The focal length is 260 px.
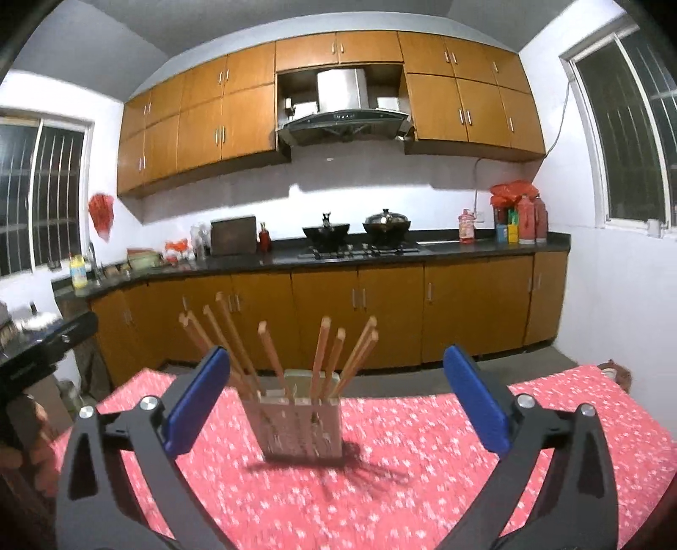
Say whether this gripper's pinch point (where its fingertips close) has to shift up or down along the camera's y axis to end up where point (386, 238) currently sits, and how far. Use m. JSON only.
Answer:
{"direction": "up", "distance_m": 0.272}

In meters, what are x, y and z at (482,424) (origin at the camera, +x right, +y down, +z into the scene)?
(0.054, 0.055, 0.074)

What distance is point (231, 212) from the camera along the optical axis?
197.8cm

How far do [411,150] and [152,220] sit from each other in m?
2.406

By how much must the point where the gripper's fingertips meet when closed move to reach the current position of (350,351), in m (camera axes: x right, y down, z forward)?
(0.075, 0.424, 1.409)

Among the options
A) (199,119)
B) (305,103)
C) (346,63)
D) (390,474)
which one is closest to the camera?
(390,474)

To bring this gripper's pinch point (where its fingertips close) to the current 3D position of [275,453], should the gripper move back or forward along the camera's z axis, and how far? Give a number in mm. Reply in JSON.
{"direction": "forward", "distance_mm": 192}

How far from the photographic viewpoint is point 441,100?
136.5 cm

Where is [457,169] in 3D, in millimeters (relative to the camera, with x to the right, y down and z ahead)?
(951, -846, 1793)

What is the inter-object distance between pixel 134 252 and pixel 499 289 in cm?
286.8

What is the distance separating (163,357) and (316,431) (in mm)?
1931

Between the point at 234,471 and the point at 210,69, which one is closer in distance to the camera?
the point at 234,471

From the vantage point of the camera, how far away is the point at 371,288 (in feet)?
4.744

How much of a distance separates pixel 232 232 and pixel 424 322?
1.573 m

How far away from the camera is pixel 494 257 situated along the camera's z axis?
1364 millimetres

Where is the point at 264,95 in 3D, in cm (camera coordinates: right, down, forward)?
(-50.5, -124.2, 142.2)

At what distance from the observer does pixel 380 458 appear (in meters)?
0.325

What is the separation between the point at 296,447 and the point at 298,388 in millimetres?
92

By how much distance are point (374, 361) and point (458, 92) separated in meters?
1.915

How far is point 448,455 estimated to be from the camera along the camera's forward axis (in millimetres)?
309

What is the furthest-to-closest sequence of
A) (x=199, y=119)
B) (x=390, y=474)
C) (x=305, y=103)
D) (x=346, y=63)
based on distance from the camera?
(x=305, y=103), (x=199, y=119), (x=346, y=63), (x=390, y=474)

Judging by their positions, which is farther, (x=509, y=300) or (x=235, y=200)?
(x=235, y=200)

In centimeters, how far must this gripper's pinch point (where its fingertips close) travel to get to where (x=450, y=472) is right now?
33.2

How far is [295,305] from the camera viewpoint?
149.1 centimetres

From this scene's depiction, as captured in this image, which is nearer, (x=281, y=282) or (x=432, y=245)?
(x=281, y=282)

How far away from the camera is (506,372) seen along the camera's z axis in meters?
1.329

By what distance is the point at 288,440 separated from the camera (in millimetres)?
311
